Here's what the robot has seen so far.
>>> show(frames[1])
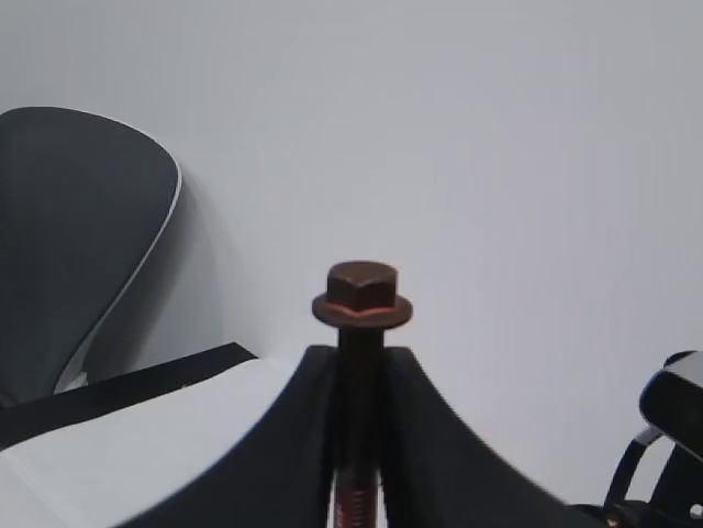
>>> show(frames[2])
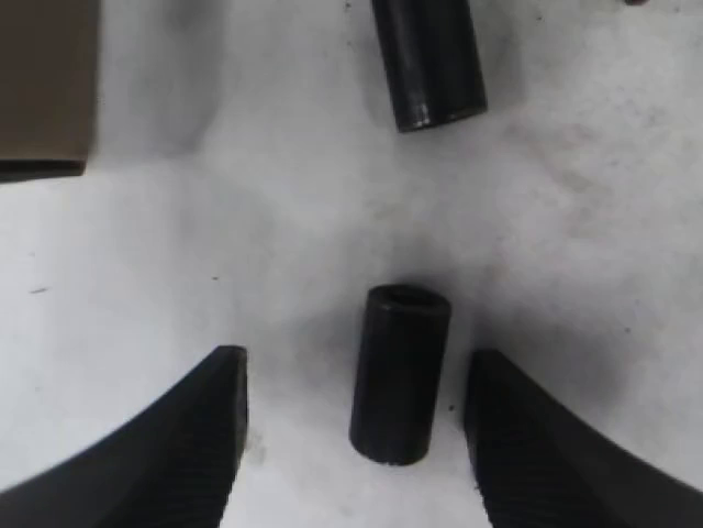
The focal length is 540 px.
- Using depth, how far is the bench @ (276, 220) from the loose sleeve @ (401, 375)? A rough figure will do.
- 44 mm
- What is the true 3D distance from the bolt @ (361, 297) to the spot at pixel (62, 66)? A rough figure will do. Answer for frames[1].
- 1140 mm
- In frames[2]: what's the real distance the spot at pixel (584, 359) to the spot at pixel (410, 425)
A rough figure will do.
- 40 mm
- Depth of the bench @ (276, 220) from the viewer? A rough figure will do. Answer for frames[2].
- 124 mm
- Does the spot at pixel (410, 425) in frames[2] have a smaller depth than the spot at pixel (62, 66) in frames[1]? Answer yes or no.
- Yes
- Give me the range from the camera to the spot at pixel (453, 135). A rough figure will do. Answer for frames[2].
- 114 mm
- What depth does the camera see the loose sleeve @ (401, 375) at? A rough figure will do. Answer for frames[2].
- 112 mm
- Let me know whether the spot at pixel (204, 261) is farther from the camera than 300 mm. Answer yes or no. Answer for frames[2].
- No
